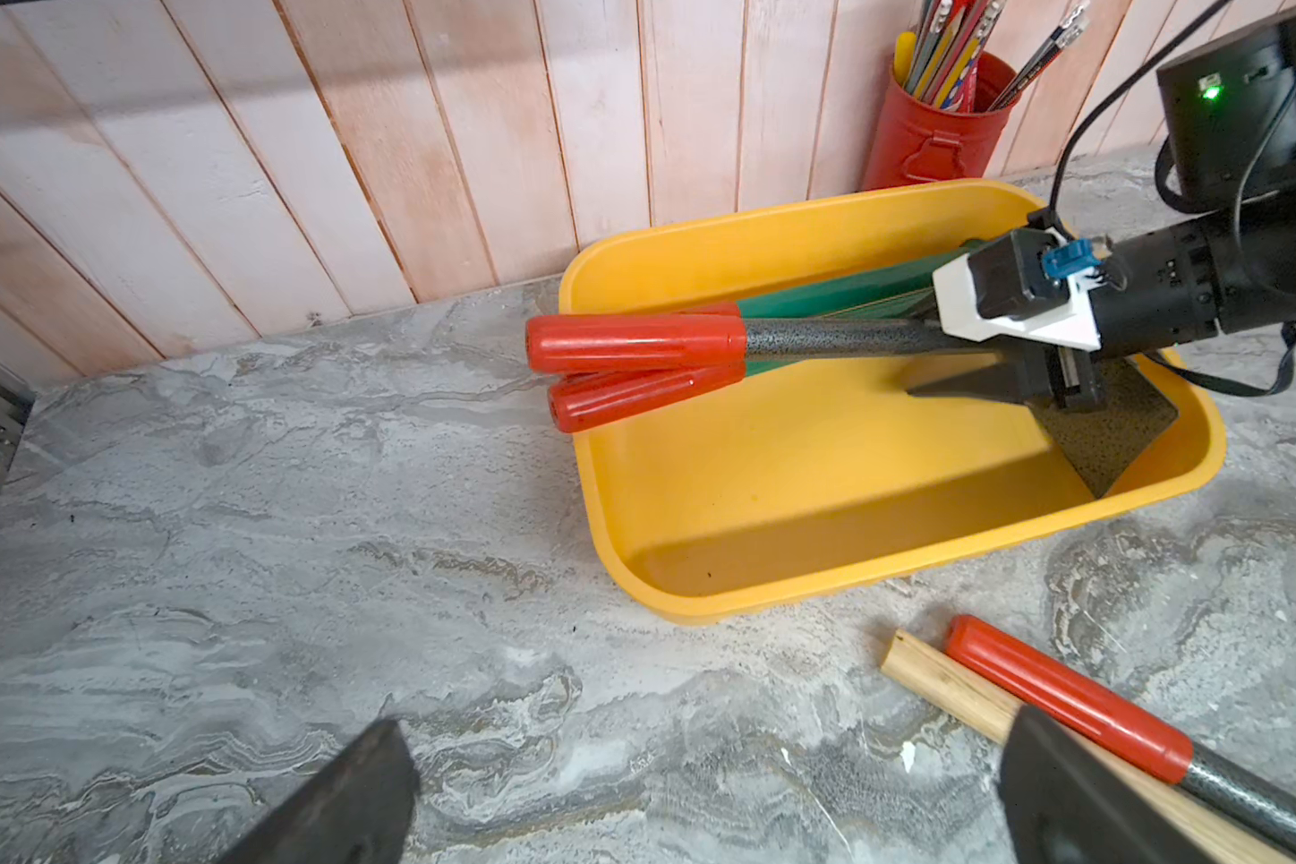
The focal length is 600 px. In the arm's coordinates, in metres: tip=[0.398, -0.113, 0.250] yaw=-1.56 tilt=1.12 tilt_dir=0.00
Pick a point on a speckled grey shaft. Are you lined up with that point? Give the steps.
Speckled grey shaft: pixel (1255, 802)
Spot straight below the gripper: (704, 833)
Error right in the picture: about 0.254 m
Error up in the picture: about 0.008 m
Picture right, in the arm's axes = (cos(yaw), sin(yaw)) = (cos(-1.56), sin(-1.56)) = (0.011, -1.000)
Picture up, in the arm's axes = (-sin(yaw), cos(yaw)) = (1.000, 0.011)
Move = error right * picture right + error up * picture up = 0.254 * (0.011, -1.000) + 0.008 * (1.000, 0.011) = (0.011, -0.254) m
Goal = tip + move = (0.398, -0.113) + (0.011, -0.254) = (0.409, -0.367) m
Length of the move = sqrt(0.011^2 + (-0.254)^2) = 0.254 m
Lined up (within 0.02 m)? 0.254 >= 0.02, so no
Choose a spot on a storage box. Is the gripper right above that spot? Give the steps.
Storage box: pixel (796, 485)
Spot straight below the gripper: (704, 833)
Error right in the picture: about 0.058 m
Error up in the picture: about 0.167 m
Picture right, in the arm's axes = (cos(yaw), sin(yaw)) = (cos(-1.56), sin(-1.56)) = (0.011, -1.000)
Picture up, in the arm's axes = (-sin(yaw), cos(yaw)) = (1.000, 0.011)
Move = error right * picture right + error up * picture up = 0.058 * (0.011, -1.000) + 0.167 * (1.000, 0.011) = (0.168, -0.056) m
Goal = tip + move = (0.398, -0.113) + (0.168, -0.056) = (0.566, -0.169) m
Length of the move = sqrt(0.168^2 + (-0.056)^2) = 0.177 m
Lined up (within 0.02 m)? 0.177 >= 0.02, so no
